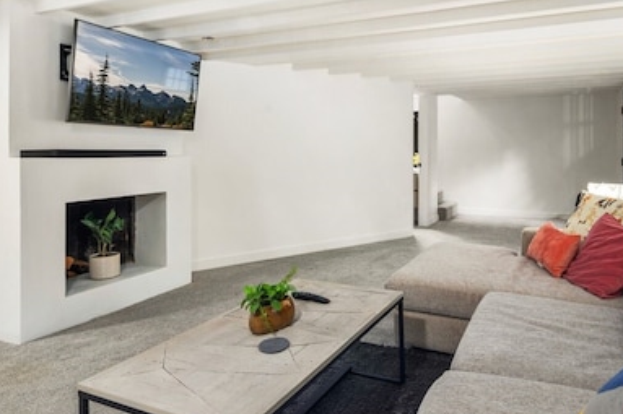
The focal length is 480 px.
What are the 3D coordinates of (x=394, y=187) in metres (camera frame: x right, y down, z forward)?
(1.16, -0.27, 6.44)

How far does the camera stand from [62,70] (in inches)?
137

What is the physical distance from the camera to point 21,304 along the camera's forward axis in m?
3.15

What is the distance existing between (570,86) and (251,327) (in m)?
6.63

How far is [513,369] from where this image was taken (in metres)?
1.65

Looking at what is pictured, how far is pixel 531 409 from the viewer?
1349mm

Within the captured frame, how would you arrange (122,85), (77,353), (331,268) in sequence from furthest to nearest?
(331,268)
(122,85)
(77,353)

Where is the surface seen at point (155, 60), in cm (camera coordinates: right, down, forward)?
(-120, -115, 382)

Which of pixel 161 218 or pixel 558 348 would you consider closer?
pixel 558 348

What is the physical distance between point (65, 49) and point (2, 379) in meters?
2.17

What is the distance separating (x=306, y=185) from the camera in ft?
18.8

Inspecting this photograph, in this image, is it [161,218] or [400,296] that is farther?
[161,218]

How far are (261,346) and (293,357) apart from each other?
0.16m

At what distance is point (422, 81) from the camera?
20.8 ft

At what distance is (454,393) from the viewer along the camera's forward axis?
4.85ft

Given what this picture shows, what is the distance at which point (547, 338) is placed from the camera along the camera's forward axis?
6.08ft

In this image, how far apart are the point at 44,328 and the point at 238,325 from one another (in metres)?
1.86

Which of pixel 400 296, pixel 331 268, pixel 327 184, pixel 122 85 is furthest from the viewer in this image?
pixel 327 184

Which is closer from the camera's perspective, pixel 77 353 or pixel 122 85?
pixel 77 353

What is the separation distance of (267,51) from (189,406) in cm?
383

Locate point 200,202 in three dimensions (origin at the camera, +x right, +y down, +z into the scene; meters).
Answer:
(-1.10, -0.05, 4.95)

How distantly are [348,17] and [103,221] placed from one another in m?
2.47

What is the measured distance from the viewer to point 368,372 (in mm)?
2559
